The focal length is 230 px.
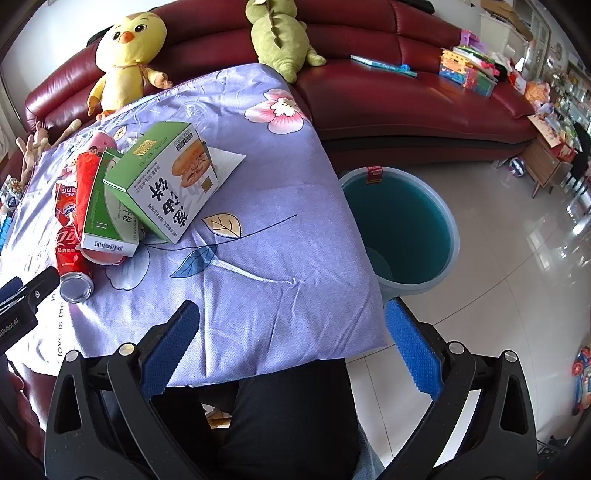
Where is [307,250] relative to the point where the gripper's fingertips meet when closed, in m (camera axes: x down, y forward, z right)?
(-0.024, 0.099, 0.014)

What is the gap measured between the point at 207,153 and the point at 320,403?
0.308 m

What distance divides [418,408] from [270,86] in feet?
3.227

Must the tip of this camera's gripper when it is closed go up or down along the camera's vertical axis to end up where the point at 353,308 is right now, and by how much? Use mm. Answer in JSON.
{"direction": "down", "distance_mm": 29}

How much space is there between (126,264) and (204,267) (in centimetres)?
11.3

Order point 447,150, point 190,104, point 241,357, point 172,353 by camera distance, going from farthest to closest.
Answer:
point 447,150 > point 190,104 > point 241,357 > point 172,353

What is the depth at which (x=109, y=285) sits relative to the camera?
208 mm

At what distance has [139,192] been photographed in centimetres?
16.5

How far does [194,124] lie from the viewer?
1.229 feet

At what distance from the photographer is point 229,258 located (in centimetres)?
22.6

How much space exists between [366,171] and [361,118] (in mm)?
348

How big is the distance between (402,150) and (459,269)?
526mm

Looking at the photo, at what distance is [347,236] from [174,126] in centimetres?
21.7

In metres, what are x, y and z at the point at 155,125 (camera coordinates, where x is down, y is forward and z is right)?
(-0.128, 0.200, -0.155)

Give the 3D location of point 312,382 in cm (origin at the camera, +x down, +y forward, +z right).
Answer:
(16.1, 21.6, 2.3)

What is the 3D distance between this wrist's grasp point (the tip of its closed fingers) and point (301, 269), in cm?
9.0

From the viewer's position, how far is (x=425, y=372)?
0.205 ft

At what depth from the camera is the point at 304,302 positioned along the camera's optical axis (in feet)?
0.654

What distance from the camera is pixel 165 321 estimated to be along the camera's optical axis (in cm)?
19.0

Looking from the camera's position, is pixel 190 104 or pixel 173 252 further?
pixel 190 104

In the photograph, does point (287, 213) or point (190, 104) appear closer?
point (287, 213)

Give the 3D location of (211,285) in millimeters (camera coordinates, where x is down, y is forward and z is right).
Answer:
(47, 210, -79)

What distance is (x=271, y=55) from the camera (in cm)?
64.1

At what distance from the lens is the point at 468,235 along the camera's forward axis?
0.801 m

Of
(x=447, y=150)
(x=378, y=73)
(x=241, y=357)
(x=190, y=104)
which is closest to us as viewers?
(x=241, y=357)

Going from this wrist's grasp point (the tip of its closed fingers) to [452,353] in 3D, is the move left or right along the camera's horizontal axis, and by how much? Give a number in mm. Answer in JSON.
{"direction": "right", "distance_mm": 57}

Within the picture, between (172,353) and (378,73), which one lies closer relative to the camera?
(172,353)
